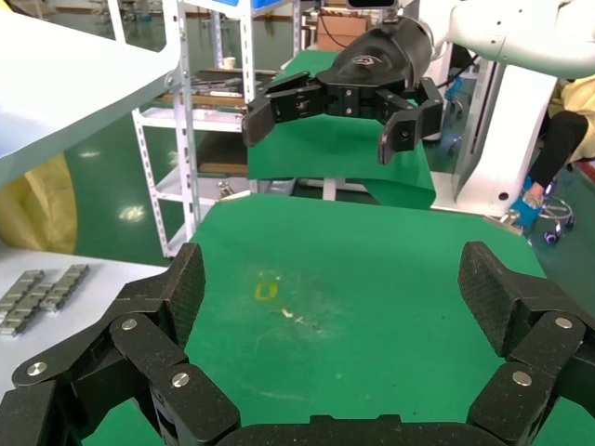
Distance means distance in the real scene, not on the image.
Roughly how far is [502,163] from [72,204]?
5.557 feet

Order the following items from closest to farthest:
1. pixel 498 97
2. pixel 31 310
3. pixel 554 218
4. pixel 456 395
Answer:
1. pixel 456 395
2. pixel 31 310
3. pixel 498 97
4. pixel 554 218

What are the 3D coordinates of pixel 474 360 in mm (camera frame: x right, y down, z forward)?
(222, 172, 499)

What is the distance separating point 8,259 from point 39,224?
8.7 cm

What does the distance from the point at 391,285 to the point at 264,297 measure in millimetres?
194

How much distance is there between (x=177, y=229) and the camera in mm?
1972

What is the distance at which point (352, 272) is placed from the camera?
0.633m

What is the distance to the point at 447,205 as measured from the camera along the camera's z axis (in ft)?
6.468

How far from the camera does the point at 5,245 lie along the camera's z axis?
0.837 meters

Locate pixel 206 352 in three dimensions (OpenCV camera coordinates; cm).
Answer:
(-11.0, 15.8, 49.1)

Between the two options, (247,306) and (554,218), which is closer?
(247,306)

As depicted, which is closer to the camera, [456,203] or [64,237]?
[64,237]

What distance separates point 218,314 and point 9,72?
0.379 meters

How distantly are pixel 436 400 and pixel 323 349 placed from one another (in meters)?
0.141

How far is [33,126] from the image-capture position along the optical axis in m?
0.376

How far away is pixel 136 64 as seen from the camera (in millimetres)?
564

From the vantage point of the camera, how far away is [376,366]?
1.591ft

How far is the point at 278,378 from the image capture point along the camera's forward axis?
0.463 metres

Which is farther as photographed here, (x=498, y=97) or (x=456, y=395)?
(x=498, y=97)

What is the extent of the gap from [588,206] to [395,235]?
249.1 centimetres

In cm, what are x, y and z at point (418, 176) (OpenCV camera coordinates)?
(39.4, -15.2, 131.1)

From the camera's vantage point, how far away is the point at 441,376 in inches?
18.73

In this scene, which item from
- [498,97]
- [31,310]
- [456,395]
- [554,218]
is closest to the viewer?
[456,395]
